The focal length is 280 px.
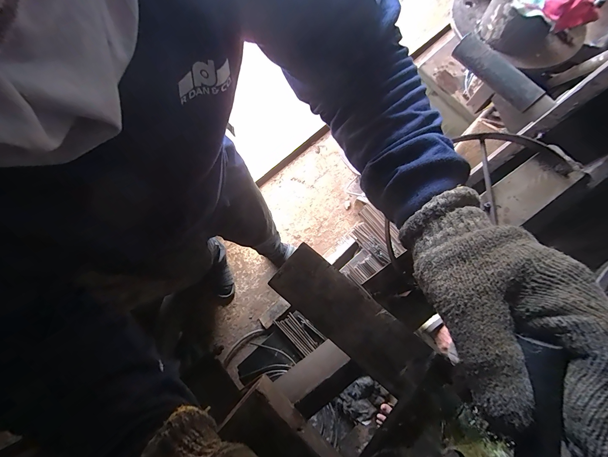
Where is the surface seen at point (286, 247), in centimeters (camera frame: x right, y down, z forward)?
(-7.8, 8.5, 121.2)

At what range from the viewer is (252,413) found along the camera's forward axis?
0.21 m

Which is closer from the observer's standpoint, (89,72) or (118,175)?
(89,72)

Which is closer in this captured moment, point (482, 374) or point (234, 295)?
point (482, 374)

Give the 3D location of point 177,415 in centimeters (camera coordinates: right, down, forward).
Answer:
(-8.7, 12.8, 18.9)

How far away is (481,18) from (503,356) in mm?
627

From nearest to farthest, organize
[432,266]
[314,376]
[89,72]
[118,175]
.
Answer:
[89,72] → [432,266] → [118,175] → [314,376]

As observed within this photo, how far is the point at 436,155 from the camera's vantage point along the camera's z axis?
0.700 feet

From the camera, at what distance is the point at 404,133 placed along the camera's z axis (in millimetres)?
241

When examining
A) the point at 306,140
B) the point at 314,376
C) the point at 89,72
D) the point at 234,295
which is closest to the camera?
the point at 89,72

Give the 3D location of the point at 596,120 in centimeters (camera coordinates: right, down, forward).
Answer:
(51.1, -18.9, 48.0)

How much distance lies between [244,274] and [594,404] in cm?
118.2

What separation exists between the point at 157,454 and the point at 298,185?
123.2 centimetres

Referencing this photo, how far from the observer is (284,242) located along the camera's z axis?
1.26 meters

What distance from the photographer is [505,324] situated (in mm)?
149

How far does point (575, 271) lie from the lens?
0.14 m

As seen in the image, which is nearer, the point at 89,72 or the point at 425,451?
the point at 89,72

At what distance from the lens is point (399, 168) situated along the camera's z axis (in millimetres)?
223

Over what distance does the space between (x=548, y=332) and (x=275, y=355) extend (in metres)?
0.72

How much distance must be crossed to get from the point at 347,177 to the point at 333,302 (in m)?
1.18

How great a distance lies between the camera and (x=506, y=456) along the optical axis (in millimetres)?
191

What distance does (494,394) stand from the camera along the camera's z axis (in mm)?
138

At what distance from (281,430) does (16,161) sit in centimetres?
23.8
